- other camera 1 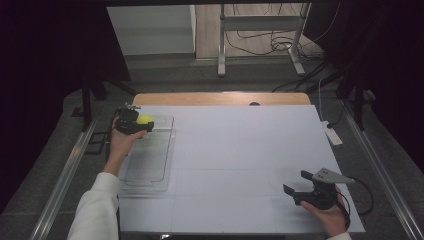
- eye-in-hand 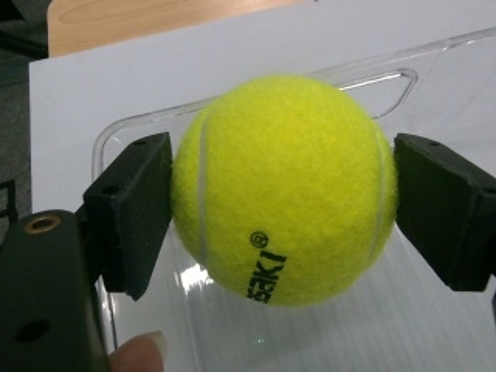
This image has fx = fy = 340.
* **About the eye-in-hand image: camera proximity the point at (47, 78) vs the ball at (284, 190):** The ball at (284, 190).
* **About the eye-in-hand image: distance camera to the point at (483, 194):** 7.2 centimeters.
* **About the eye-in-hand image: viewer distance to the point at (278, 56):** 21.9 centimeters.
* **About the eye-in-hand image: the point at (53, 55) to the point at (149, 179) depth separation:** 16.9 centimeters.
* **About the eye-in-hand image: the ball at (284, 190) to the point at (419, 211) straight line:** 4.1 centimeters.
